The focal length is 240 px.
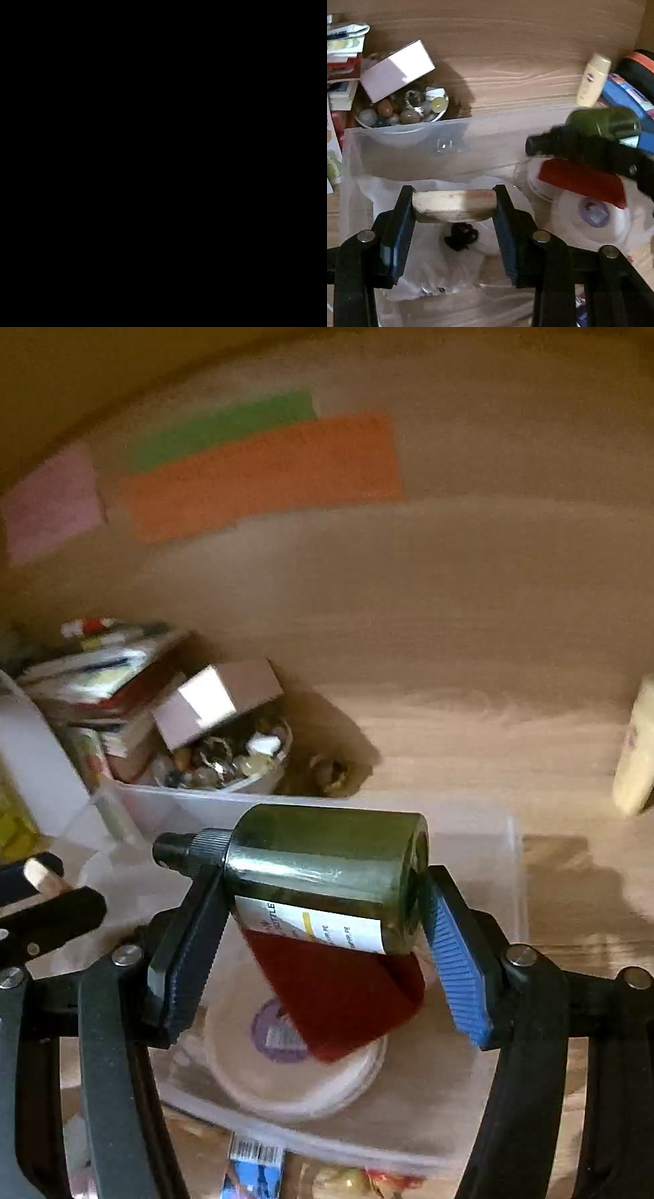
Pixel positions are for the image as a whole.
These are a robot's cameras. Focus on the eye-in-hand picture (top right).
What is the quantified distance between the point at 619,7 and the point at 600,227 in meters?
0.39

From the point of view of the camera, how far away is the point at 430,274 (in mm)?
135

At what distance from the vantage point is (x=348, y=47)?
14.1cm

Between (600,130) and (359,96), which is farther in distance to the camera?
(359,96)

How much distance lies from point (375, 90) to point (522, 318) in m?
0.25

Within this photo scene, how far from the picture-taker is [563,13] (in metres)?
0.29

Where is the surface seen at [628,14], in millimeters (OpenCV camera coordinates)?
(283, -267, 327)

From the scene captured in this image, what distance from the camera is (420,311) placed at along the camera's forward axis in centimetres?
15.3

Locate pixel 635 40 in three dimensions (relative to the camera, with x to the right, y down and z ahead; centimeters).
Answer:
(32.3, -24.0, 38.0)

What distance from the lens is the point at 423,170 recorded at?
9.11 inches

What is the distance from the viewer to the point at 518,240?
0.08 m

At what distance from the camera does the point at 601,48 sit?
1.206 ft

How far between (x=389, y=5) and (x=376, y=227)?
24.4cm

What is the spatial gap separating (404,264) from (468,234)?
3.29 inches

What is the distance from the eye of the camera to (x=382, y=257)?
0.233ft

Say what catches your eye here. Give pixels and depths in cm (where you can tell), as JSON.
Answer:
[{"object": "small pale stick", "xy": [454, 210], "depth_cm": 10.6}, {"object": "clear bin", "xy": [409, 129]}]

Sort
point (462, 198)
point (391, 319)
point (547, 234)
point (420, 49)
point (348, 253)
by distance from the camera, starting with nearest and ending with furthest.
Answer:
point (348, 253) < point (547, 234) < point (462, 198) < point (391, 319) < point (420, 49)
